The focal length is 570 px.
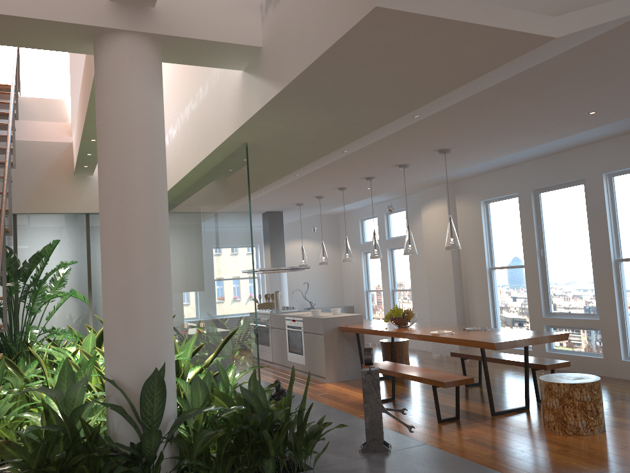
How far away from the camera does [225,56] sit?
3.11 m

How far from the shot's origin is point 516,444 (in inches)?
168

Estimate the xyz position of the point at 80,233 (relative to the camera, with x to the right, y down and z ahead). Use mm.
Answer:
(-2728, -34, 6620)

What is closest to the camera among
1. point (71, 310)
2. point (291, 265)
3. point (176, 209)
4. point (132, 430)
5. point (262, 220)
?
point (132, 430)

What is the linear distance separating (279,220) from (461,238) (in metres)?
3.01

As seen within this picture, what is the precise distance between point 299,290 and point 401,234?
107 inches

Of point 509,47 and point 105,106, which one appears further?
point 105,106

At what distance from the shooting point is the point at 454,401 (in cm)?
581

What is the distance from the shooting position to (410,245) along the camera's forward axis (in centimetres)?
616

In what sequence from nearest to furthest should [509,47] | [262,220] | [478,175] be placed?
1. [509,47]
2. [478,175]
3. [262,220]

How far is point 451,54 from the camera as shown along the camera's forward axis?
2.47 meters

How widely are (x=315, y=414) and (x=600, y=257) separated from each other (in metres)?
4.30

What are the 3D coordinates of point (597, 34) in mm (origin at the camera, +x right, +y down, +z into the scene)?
(1449, -1038, 2905)

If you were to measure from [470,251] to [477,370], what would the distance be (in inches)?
75.9

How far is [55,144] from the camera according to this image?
652 cm

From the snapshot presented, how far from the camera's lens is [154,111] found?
9.15 feet

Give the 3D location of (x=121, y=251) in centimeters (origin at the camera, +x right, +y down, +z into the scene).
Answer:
(-90, 7, 265)

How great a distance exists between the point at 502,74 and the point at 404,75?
2.58ft

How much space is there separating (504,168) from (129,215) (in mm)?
6389

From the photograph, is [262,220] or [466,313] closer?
[466,313]

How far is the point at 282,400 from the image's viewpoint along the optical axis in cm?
335

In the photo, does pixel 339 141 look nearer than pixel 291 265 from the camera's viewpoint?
Yes

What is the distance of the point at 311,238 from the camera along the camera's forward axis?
39.9ft
